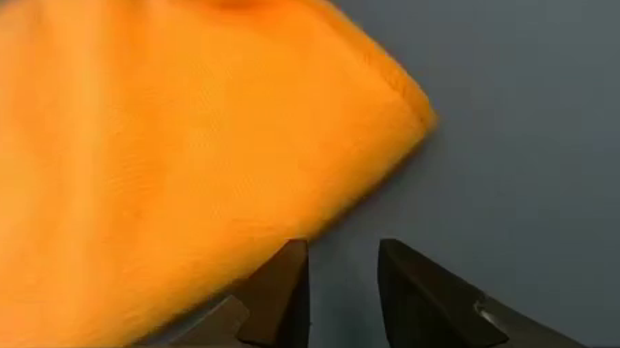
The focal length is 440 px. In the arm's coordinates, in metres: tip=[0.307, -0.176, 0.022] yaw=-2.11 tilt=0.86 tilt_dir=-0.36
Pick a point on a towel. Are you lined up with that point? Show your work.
Towel: at (135, 127)
Where the gripper would land, going straight down: (350, 282)
Error right in the picture ≈ -0.062 m
Error up in the picture ≈ 0.047 m
Picture right, in the arm's axes = (cos(yaw), sin(yaw)) = (cos(-2.11), sin(-2.11)) = (-0.513, -0.858)
Picture up, in the arm's axes = (-sin(yaw), cos(yaw)) = (0.858, -0.513)
Move = error right * picture right + error up * picture up = -0.062 * (-0.513, -0.858) + 0.047 * (0.858, -0.513) = (0.072, 0.029) m
Target = tip + move = (0.307, -0.176) + (0.072, 0.029) = (0.379, -0.147) m
Distance to move = sqrt(0.072^2 + 0.029^2) = 0.078 m
Lined up (within 0.02 m)? 0.078 >= 0.02, so no
